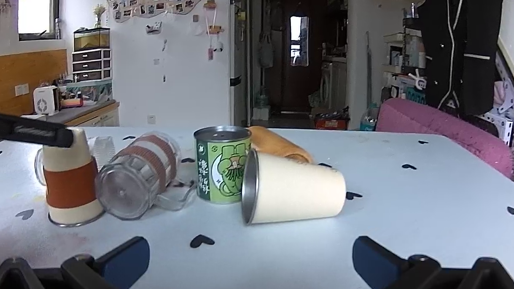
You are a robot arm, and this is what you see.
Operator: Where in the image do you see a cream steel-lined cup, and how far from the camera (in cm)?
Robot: (293, 187), 31 centimeters
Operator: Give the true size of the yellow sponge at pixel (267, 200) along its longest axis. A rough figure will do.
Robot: I can't find the yellow sponge in this picture.
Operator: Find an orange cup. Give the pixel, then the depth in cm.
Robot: (278, 145), 39 centimeters
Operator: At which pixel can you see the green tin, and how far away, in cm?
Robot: (222, 164), 37 centimeters
